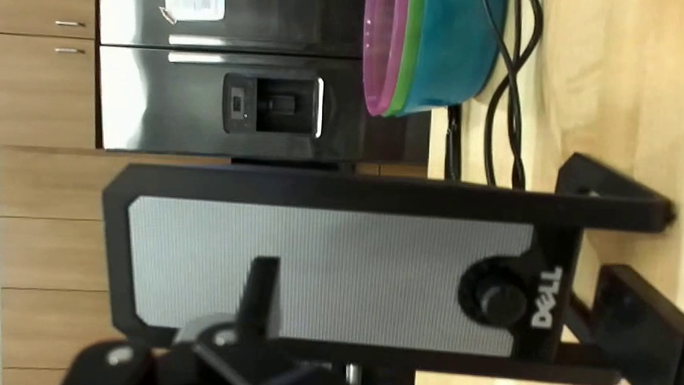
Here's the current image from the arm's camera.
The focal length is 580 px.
> Give me the width of the small round black knob located at 502,300, please. (in cm) Number only.
1.6
> distance from camera to the small round black knob located at 502,300 in cm? Number only.
17.4
